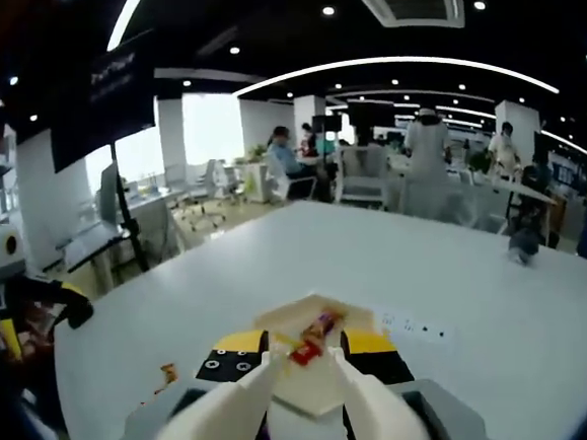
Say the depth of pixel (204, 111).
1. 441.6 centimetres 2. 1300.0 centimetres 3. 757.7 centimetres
1. 441.6 centimetres
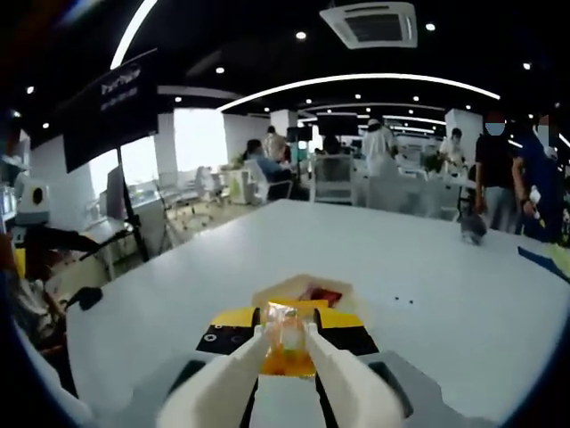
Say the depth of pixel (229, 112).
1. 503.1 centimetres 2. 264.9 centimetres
1. 503.1 centimetres
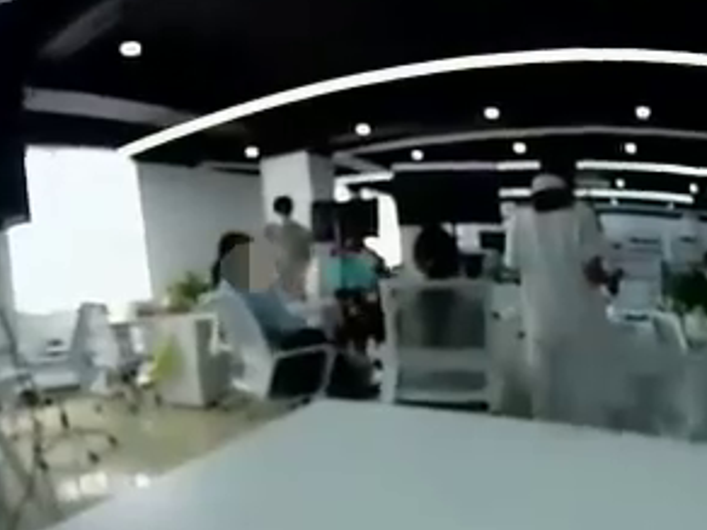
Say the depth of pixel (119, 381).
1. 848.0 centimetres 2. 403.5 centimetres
2. 403.5 centimetres
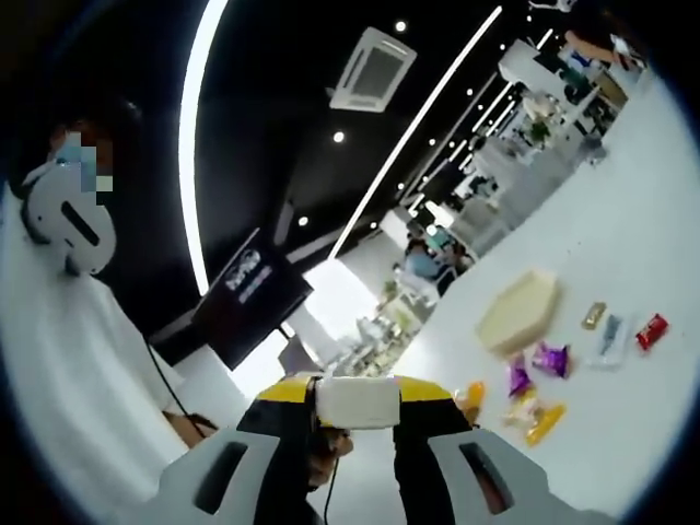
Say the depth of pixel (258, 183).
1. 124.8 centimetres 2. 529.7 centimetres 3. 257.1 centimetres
3. 257.1 centimetres
